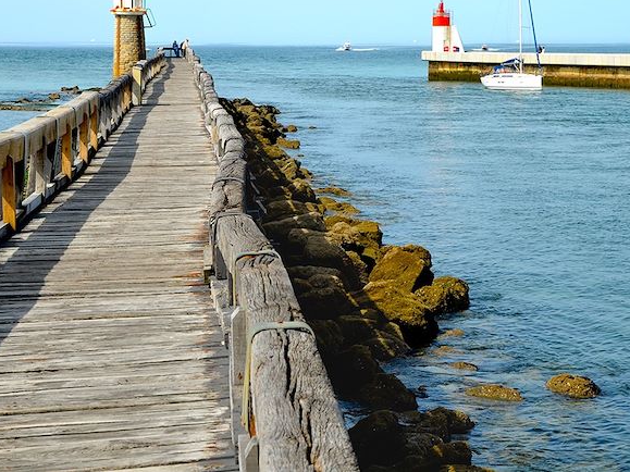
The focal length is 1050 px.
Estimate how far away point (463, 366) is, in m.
10.98
